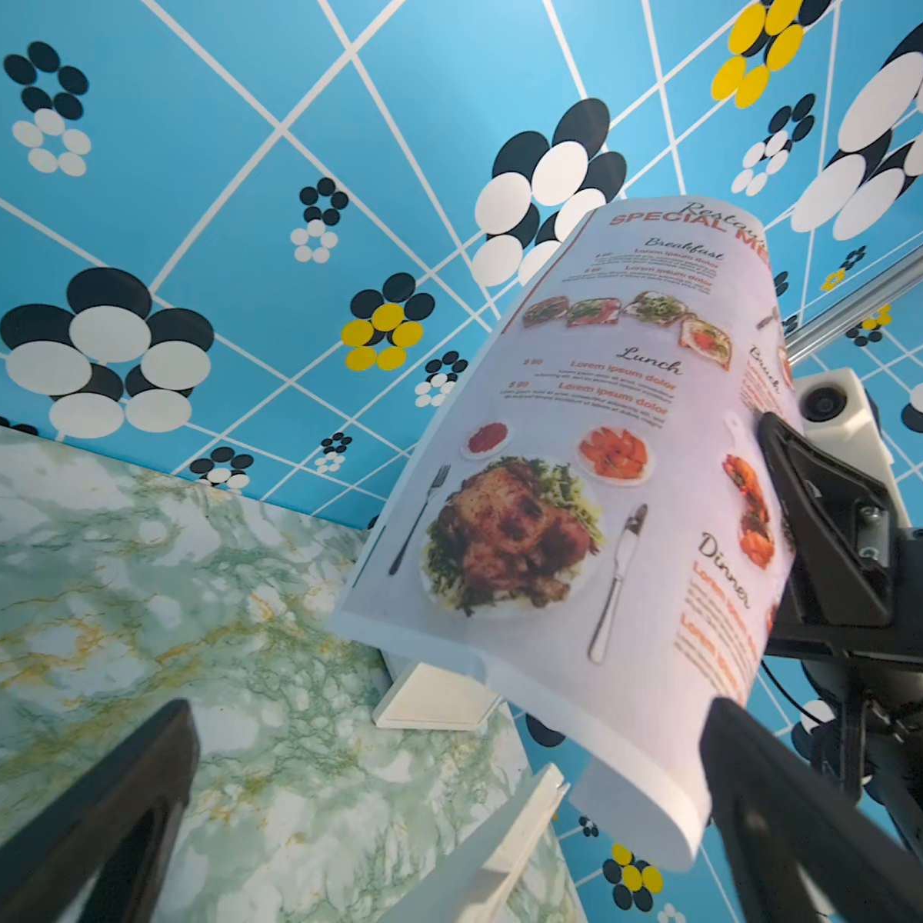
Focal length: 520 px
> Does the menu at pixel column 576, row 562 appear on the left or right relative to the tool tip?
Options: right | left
right
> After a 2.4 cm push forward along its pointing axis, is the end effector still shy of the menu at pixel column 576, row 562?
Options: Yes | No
Yes
